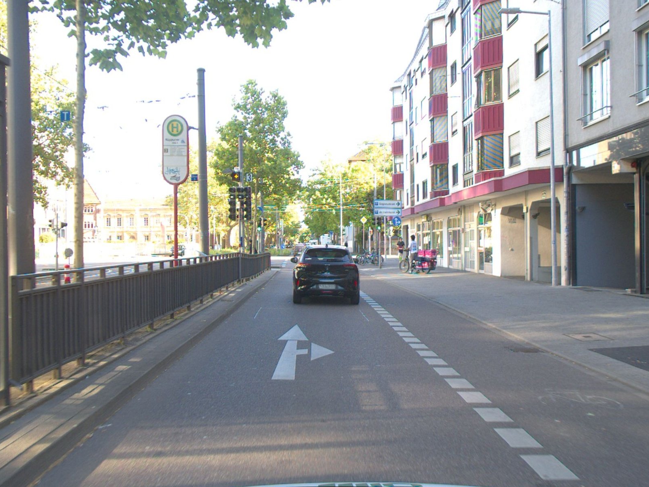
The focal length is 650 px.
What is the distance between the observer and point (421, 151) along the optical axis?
156 ft

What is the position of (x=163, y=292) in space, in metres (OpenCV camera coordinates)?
(-2.51, 0.73, 10.28)

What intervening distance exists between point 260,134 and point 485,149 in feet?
38.4

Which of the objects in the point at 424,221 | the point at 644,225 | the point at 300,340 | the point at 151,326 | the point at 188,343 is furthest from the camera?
the point at 424,221

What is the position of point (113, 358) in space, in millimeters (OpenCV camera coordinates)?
(-2348, 1216, 7343)

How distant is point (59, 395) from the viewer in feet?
18.7

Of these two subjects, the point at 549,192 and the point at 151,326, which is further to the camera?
the point at 549,192

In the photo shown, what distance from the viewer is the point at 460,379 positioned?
745 cm

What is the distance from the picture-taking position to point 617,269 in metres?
21.3

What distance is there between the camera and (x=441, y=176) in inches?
1544

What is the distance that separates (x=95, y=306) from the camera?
282 inches

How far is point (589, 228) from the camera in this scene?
69.7 ft

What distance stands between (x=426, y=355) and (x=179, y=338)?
3.46 metres

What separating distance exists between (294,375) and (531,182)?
55.4ft

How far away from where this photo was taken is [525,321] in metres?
12.8

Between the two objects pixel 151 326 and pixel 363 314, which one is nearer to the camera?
pixel 151 326

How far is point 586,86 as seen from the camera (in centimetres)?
2011

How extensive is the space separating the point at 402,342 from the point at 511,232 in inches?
785

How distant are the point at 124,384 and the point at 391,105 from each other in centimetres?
5316

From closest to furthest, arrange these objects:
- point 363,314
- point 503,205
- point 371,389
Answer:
point 371,389
point 363,314
point 503,205

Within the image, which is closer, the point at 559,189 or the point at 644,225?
the point at 644,225

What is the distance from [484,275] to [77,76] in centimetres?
2335

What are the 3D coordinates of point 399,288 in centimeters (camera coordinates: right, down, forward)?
(259, 149, 2260)
